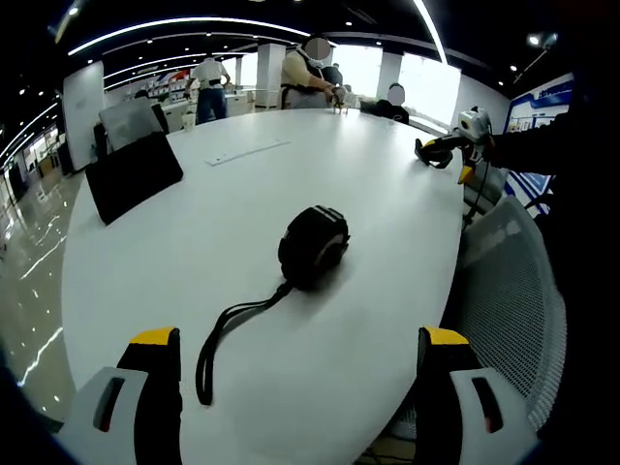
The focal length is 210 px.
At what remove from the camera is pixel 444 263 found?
307 millimetres

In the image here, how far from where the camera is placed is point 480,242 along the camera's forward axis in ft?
1.05

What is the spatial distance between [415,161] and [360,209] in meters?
0.52

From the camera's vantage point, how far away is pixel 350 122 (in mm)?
1128

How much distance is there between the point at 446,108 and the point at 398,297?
5578 mm

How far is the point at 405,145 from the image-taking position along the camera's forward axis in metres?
0.89

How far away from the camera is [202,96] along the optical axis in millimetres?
1810

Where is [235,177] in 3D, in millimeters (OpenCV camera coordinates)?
(-165, -138, 449)

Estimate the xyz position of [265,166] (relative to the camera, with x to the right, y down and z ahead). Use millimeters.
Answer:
(-104, -184, 508)

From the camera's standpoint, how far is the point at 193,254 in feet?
0.89

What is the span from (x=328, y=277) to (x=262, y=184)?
26.7 centimetres

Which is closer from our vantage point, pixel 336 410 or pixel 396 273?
pixel 336 410

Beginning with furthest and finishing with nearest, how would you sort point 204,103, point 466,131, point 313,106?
point 204,103 > point 313,106 > point 466,131

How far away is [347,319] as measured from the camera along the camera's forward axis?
225mm

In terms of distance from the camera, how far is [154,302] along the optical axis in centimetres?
20.3

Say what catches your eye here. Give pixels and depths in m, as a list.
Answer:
- tape measure [315, 244]: 0.202 m

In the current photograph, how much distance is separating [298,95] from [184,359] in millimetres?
1663

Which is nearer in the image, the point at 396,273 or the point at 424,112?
the point at 396,273
